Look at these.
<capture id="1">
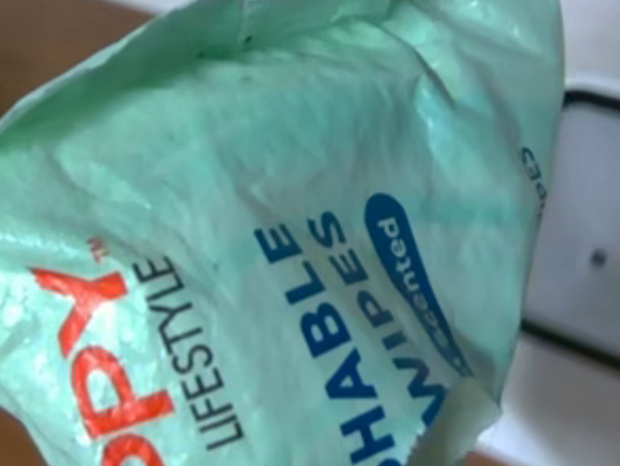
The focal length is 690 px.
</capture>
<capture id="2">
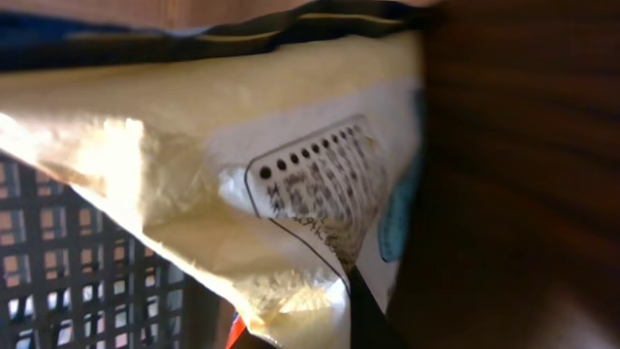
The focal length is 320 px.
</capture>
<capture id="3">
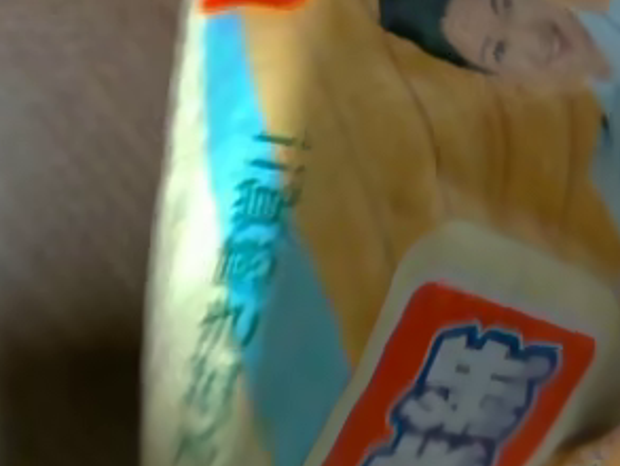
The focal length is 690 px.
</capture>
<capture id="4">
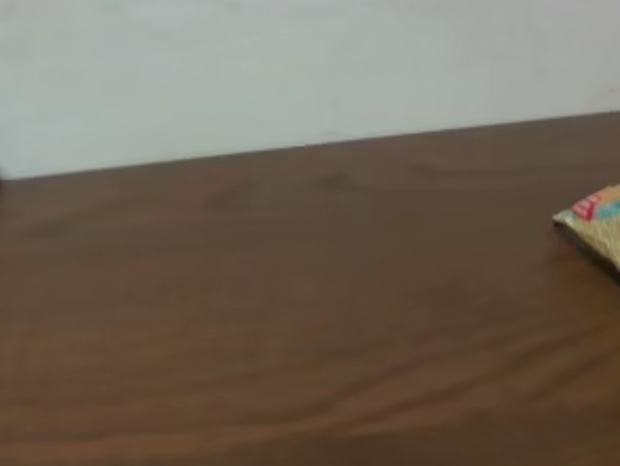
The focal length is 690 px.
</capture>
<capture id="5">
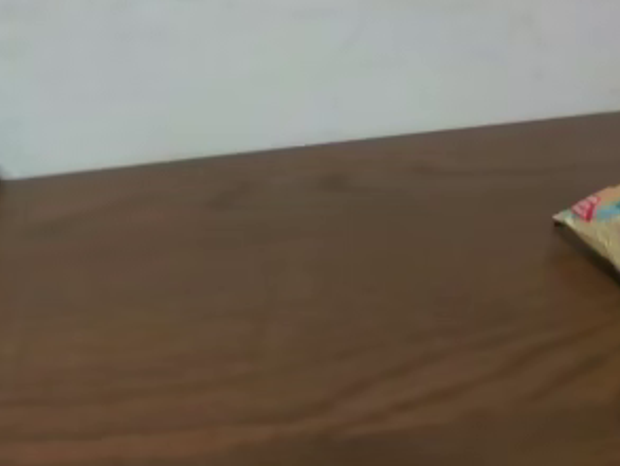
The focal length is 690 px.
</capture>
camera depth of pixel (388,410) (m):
0.33
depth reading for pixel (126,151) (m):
0.57
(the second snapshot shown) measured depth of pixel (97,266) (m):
0.25
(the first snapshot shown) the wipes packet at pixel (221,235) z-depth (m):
0.07
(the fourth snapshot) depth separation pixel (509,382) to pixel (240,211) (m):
0.17
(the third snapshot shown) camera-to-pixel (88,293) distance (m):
0.11
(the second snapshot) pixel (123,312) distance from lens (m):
0.28
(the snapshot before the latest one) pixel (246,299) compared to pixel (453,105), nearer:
pixel (246,299)
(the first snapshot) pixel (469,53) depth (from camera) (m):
0.10
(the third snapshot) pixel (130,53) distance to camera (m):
0.11
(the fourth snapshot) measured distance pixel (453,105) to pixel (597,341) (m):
0.30
